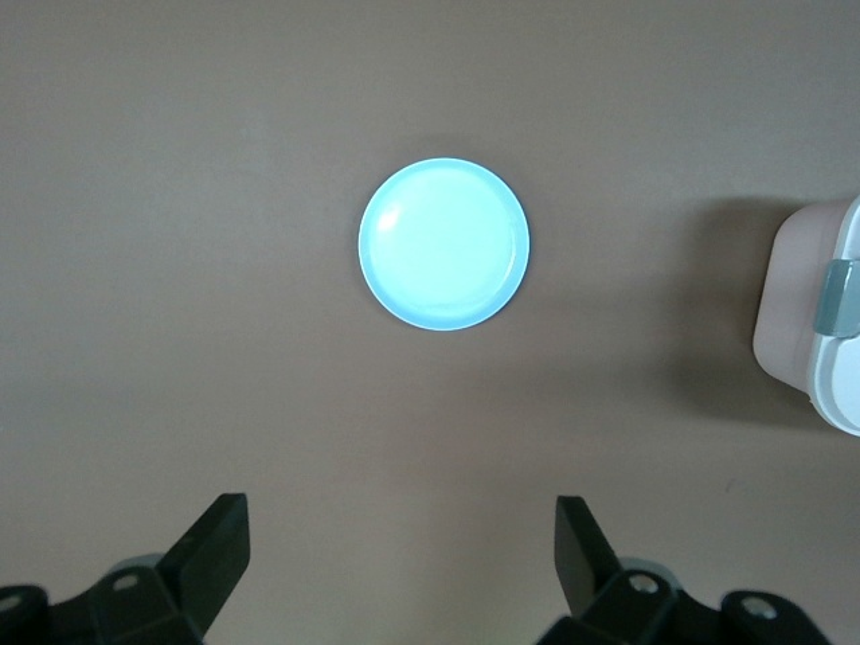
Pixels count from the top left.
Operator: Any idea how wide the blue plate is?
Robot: Approx. 18.5 centimetres
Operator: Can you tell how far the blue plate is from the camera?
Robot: Approx. 57.7 centimetres
